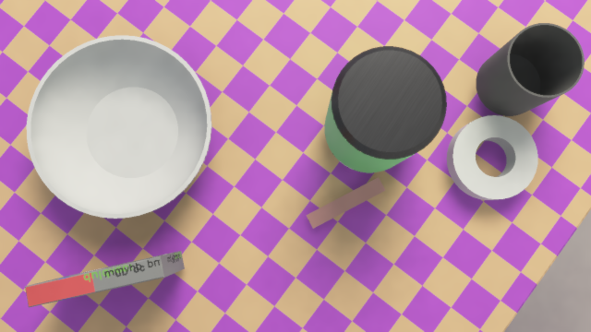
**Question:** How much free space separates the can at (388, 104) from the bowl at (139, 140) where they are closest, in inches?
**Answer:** 3.5

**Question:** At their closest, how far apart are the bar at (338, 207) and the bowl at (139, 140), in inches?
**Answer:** 3.7

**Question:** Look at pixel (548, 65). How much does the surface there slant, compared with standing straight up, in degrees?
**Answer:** 0

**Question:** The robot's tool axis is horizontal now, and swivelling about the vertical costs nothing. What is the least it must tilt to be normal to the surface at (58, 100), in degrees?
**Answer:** 43

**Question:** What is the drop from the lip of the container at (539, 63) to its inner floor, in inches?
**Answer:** 2.7

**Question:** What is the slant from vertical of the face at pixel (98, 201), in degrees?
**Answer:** 39

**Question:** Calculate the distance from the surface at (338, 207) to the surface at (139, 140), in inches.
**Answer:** 6.8

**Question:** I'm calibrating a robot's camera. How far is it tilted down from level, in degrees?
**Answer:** 84

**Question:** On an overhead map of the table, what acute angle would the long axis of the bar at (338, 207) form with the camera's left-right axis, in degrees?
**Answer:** 28

